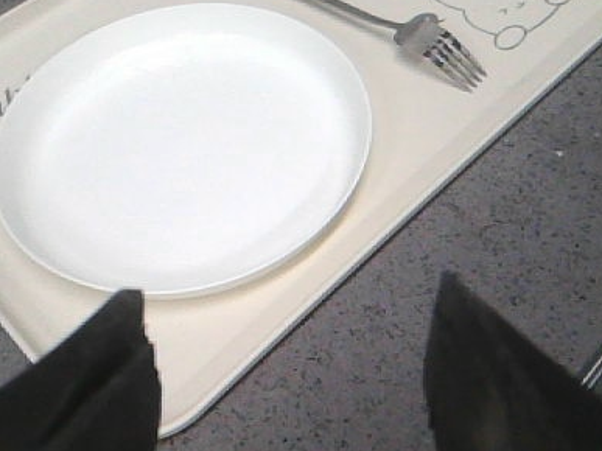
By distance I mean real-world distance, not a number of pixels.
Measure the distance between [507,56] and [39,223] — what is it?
0.827 ft

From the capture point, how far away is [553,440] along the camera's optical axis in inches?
3.16

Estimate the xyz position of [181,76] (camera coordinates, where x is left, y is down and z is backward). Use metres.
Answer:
(0.065, -0.081, -0.409)

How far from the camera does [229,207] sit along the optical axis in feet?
1.175

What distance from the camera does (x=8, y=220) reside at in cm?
34.7

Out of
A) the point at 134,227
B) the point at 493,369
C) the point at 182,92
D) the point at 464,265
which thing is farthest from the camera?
the point at 182,92

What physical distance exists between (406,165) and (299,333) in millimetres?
100

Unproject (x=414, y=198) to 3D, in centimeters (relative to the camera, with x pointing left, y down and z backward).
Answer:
(-5.3, -1.3, -35.4)

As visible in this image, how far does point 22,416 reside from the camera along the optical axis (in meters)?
0.079

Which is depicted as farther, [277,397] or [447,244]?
[447,244]

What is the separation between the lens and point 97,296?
345 mm

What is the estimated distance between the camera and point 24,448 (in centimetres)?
7.4

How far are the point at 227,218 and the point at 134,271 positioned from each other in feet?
0.158

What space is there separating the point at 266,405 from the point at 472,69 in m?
0.204

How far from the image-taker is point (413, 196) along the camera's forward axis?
1.162 ft

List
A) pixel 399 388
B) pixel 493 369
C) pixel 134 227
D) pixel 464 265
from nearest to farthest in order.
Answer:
pixel 493 369, pixel 399 388, pixel 464 265, pixel 134 227

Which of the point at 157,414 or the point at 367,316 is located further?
the point at 367,316

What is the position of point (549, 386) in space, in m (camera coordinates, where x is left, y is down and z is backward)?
(-0.028, 0.018, -0.088)

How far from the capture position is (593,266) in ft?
1.082

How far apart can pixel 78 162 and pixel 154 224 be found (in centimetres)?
5.9

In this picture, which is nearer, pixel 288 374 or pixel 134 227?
pixel 288 374

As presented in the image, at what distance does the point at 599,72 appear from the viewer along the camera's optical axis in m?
0.391

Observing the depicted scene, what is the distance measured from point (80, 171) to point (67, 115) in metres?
0.039
